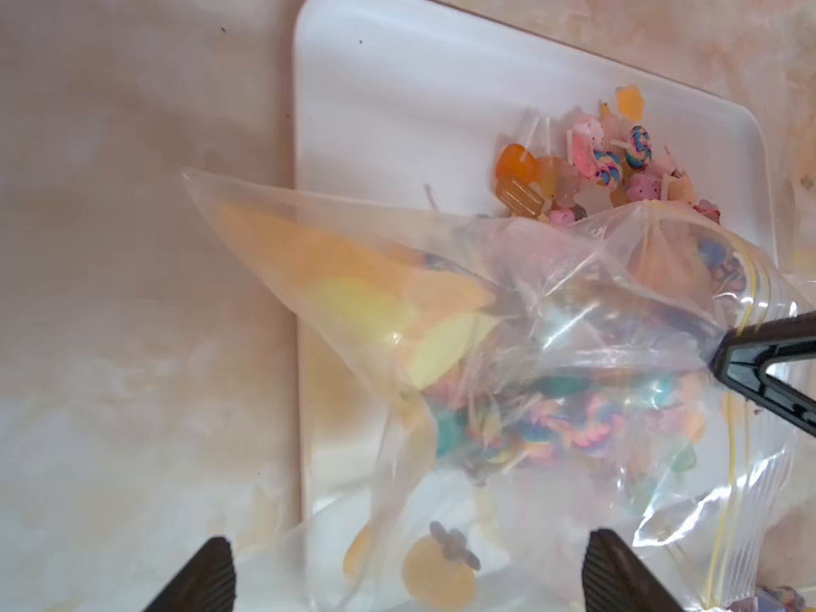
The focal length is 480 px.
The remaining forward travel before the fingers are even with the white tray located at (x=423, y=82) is 19 cm.
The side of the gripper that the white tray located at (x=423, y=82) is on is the right.
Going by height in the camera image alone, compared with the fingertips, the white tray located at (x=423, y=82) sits higher.
